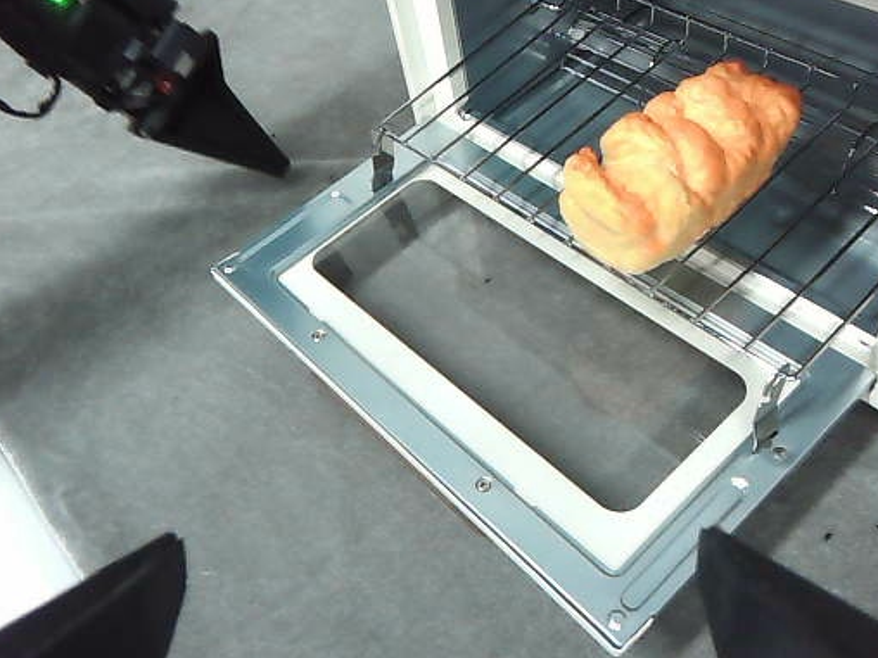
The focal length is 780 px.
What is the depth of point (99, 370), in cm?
46.1
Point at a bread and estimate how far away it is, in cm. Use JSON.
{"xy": [690, 156], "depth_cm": 30.7}
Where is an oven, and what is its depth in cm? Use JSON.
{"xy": [602, 413], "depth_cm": 39.2}
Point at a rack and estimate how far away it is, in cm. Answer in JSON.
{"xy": [590, 68], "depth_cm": 49.8}
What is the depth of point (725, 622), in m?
0.11
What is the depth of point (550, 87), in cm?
49.9
